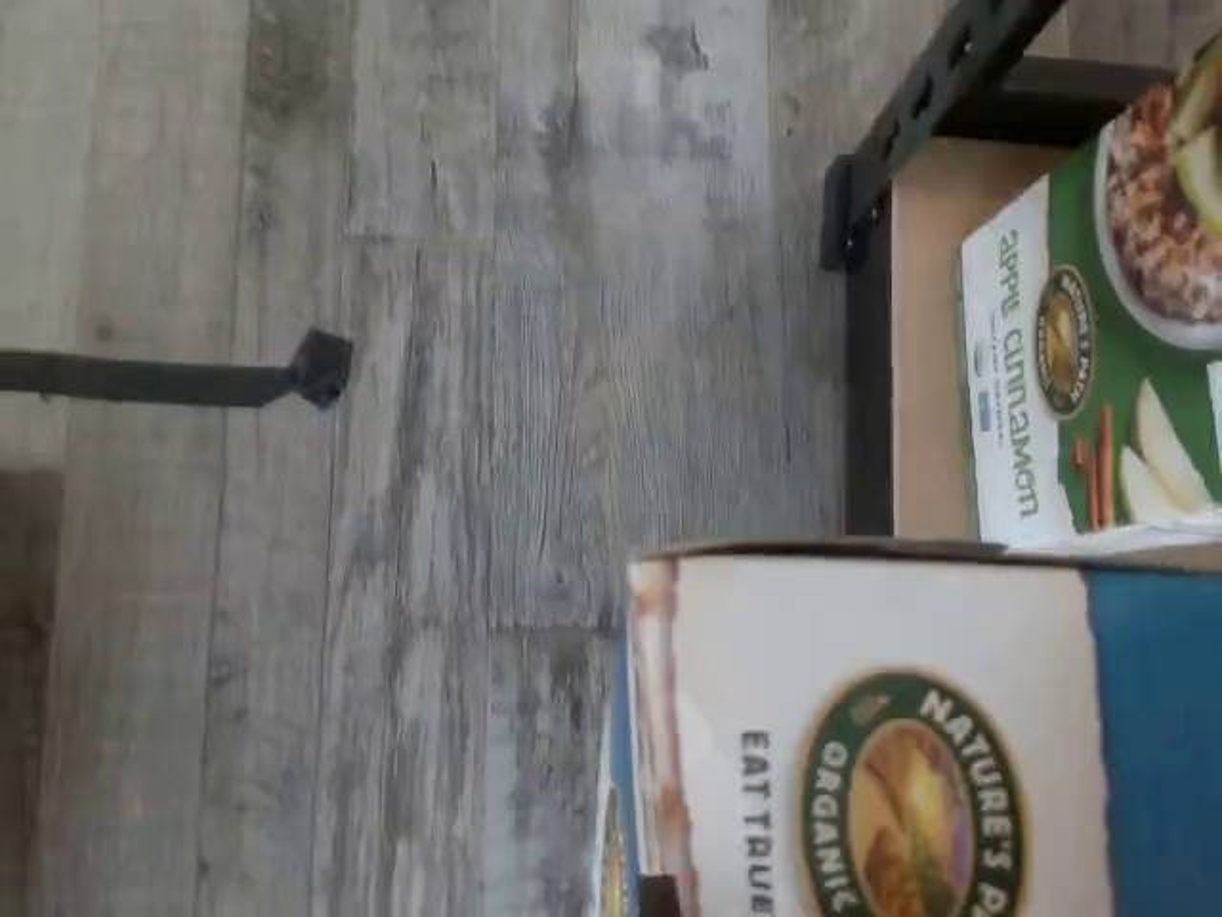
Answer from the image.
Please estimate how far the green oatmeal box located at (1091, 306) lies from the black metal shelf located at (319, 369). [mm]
323
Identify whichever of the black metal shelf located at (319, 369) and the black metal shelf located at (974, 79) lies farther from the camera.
black metal shelf located at (319, 369)
